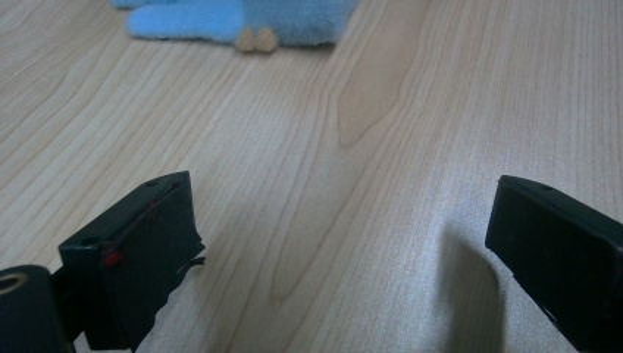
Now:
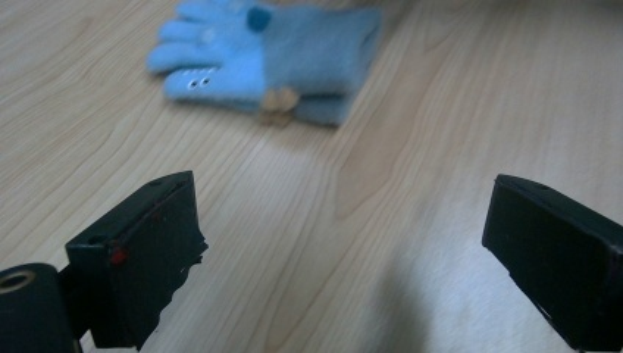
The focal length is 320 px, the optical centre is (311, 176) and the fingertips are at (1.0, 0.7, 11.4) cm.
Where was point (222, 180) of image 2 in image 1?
[202, 117]
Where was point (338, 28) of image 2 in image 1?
out of view
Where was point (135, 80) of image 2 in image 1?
[90, 19]
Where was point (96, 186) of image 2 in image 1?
[49, 136]
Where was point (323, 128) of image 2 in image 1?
[317, 51]
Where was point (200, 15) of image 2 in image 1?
out of view
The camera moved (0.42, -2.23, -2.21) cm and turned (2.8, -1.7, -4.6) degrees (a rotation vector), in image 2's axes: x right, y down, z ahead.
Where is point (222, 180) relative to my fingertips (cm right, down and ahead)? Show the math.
In image 1: (202, 117)
Lens distortion: small
With the camera's turn undone = (202, 117) rotated by (-2.8, 1.7, 4.6) degrees = (218, 126)
Disparity in y = 126 - 180 = -54 px
Pixels from centre = 126 - 176 = -50 px
Depth = (focal length · move down - pixels from centre · move ahead) / disparity = (320 · (-2.23) - (-50) · (-2.21)) / (-54) = (-713.6 - 110.5) / (-54) = -824.1 / (-54) = 15.3 cm
Right of the camera = (x - centre x) · depth / focal length = (222 - 311) · 15.3 / 320 = -4.3 cm
Down from the camera = (y - centre y) · depth / focal length = (180 - 176) · 15.3 / 320 = 0.2 cm
Offset = (right, down, depth) - fingertips = (-4.3, 0.2, 15.3) - (1.0, 0.7, 11.4) = (-5.3, -0.5, 3.9) cm
Between the fingers? no
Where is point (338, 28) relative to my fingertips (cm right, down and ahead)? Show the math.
In image 1: out of view, so can't triangulate
Depth ≈ 14.9 cm
Right of the camera = (x - centre x) · depth / focal length = (338 - 311) · 14.9 / 320 = 1.3 cm
Down from the camera = (y - centre y) · depth / focal length = (28 - 176) · 14.9 / 320 = -6.9 cm
Offset = (right, down, depth) - fingertips = (1.3, -6.9, 14.9) - (1.0, 0.7, 11.4) = (0.3, -7.6, 3.5) cm
Between the fingers? no
